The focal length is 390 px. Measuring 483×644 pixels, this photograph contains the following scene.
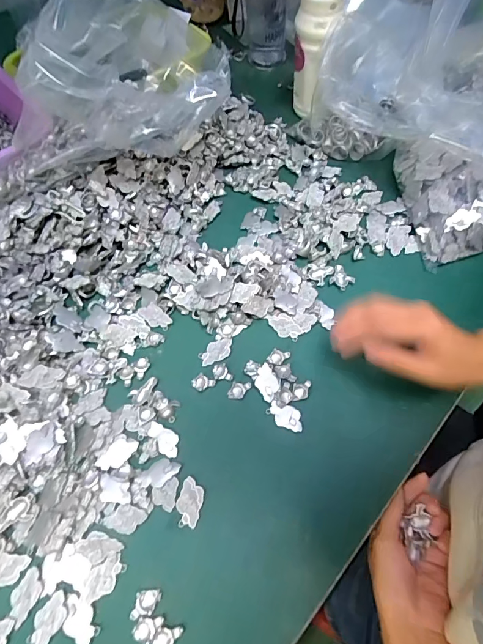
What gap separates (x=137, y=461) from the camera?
37.8cm

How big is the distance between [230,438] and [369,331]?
6.59 inches

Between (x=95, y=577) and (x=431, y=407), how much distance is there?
0.333 meters

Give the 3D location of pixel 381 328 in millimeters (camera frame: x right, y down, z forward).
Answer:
(125, 3, 333)

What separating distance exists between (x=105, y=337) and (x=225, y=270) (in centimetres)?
15.1

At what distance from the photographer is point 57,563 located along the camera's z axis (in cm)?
35.0

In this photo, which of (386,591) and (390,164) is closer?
(386,591)

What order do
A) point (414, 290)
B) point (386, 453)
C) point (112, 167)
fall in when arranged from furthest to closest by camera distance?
point (112, 167) > point (414, 290) > point (386, 453)

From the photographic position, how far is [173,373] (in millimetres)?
416

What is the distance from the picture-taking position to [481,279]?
434mm

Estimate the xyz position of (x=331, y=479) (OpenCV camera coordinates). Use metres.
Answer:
(0.088, 0.146, 0.371)

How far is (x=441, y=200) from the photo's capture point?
1.421ft

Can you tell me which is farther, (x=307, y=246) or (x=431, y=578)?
(x=307, y=246)

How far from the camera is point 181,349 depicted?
1.404 feet

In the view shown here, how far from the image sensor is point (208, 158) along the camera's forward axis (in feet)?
1.687

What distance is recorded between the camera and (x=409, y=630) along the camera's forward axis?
12.03 inches

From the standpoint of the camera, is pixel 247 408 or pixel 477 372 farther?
pixel 247 408

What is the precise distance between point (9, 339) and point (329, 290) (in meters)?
0.338

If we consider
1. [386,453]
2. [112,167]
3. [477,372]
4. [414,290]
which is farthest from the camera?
[112,167]

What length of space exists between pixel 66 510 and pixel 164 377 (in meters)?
0.137

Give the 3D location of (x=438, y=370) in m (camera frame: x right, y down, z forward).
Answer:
(0.167, 0.039, 0.317)

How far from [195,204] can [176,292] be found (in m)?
0.134

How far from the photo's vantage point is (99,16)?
388mm
